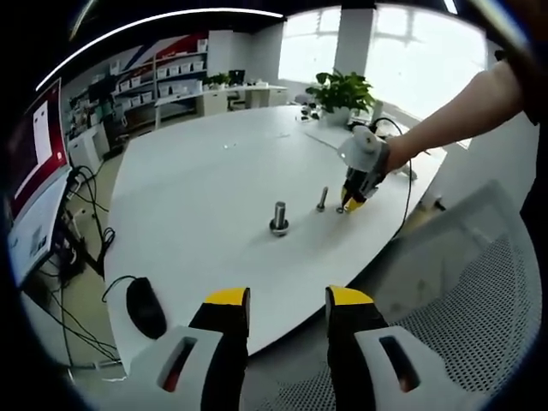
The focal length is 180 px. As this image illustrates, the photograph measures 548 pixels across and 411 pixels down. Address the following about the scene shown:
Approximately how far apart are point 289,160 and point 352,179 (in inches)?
10.25

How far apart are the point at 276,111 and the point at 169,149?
768 millimetres

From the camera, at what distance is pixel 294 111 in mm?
1154

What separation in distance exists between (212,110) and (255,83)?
1506 mm

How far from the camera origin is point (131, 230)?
0.307 metres

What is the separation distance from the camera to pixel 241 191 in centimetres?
43.7

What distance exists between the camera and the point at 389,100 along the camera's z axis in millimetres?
2116

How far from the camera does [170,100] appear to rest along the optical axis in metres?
2.183

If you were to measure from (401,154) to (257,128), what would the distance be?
70.4 centimetres

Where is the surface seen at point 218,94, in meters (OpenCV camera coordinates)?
(-1.138, -1.944, 2.528)

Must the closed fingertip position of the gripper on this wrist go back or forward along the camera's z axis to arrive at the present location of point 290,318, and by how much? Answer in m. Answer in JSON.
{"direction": "forward", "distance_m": 0.108}

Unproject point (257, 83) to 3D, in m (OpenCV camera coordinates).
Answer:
(-0.629, -2.816, 3.382)

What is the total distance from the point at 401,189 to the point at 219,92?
315.2 cm

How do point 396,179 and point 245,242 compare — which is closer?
point 245,242

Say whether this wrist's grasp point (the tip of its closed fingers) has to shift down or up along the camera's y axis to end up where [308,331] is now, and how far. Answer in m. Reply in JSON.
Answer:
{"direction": "down", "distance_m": 0.133}

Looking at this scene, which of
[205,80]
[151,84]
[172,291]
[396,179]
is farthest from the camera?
[151,84]

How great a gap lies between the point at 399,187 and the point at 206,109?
10.324 ft

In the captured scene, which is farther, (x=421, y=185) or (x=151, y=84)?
(x=151, y=84)

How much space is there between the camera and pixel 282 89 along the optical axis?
10.415 ft

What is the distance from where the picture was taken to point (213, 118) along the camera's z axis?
37.48 inches

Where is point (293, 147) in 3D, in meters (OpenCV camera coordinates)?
(0.031, -0.226, 0.657)

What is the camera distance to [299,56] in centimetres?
314.5

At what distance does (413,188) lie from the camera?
0.541 m

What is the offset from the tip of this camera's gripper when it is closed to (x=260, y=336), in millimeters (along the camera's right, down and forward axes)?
(-32, 130, 83)

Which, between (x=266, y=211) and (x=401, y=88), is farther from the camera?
(x=401, y=88)

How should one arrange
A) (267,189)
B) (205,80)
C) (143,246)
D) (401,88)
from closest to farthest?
(143,246), (267,189), (401,88), (205,80)

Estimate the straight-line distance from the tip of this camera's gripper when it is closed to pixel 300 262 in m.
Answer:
0.190
